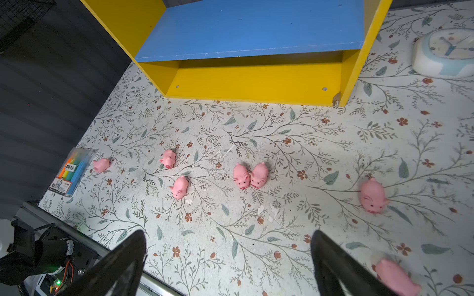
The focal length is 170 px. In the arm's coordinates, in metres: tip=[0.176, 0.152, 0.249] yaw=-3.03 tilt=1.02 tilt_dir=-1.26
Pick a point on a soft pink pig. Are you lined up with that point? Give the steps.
Soft pink pig: at (372, 199)
Spot straight below the gripper: (267, 242)
Error right in the image ≈ 0.169 m
Error up in the image ≈ 0.054 m
Image right, in the arm's axes = (cos(yaw), sin(yaw)) = (cos(-3.03), sin(-3.03)) = (-0.994, -0.111)
Image up, in the arm's axes = (-sin(yaw), cos(yaw)) = (0.111, -0.994)
Move = error right × image right + error up × image up = 0.169 × (-0.994, -0.111) + 0.054 × (0.111, -0.994) = (-0.162, -0.072) m
New position = tip + move = (0.176, 0.152) + (-0.162, -0.072) = (0.014, 0.080) m
Distance to move = √((-0.162)² + (-0.072)²) = 0.177 m
Lined up (within 0.02 m)? 0.177 ≥ 0.02, so no
